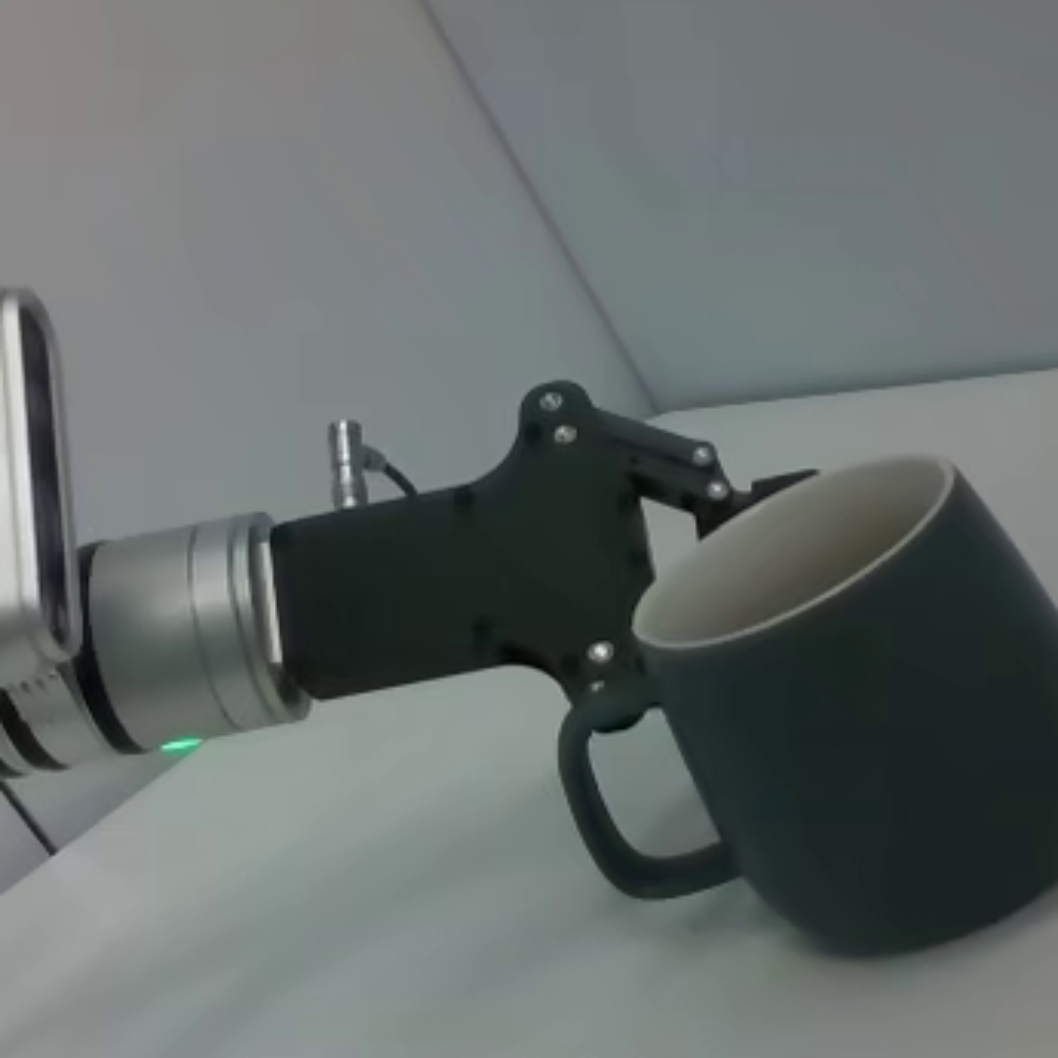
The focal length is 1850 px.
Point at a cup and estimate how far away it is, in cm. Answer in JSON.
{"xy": [884, 706], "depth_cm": 39.4}
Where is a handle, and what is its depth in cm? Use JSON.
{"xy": [648, 875], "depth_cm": 47.4}
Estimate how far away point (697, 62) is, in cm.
72.4
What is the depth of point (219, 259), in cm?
84.4
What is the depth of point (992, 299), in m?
0.686
